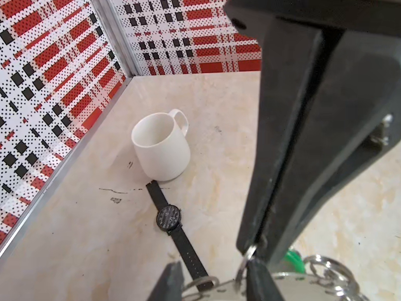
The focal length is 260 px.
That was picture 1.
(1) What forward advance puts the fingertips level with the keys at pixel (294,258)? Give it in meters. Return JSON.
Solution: {"estimate_m": 0.012}
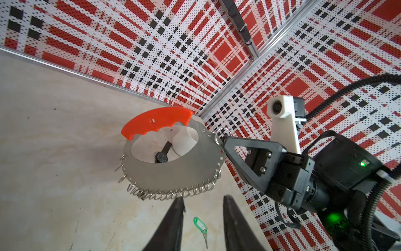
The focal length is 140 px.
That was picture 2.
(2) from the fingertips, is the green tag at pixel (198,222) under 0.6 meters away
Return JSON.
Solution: {"estimate": true}
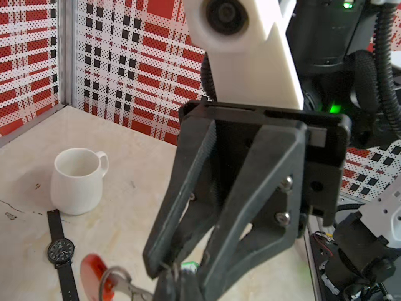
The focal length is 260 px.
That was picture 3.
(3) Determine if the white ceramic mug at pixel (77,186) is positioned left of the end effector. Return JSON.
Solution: {"estimate": true}
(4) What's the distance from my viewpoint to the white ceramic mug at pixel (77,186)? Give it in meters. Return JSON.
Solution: {"estimate_m": 0.451}
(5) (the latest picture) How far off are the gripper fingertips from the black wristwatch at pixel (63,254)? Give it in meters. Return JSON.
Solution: {"estimate_m": 0.389}
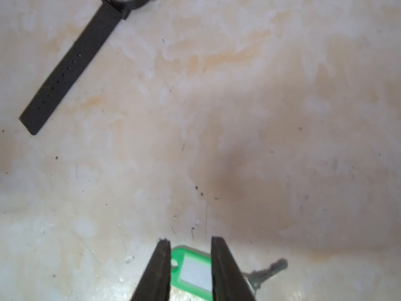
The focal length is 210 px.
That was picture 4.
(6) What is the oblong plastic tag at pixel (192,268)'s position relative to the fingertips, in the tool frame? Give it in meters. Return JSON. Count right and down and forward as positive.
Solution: {"right_m": 0.002, "down_m": 0.044, "forward_m": 0.023}
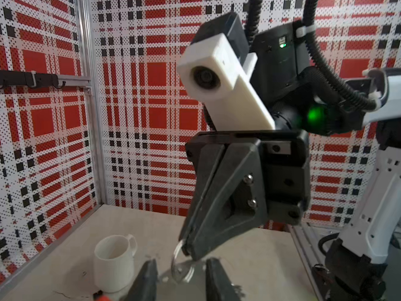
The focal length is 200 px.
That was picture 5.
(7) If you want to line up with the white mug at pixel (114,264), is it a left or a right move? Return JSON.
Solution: {"estimate": "left"}
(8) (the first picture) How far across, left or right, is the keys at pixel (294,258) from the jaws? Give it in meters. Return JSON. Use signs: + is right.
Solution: {"right_m": 0.034}
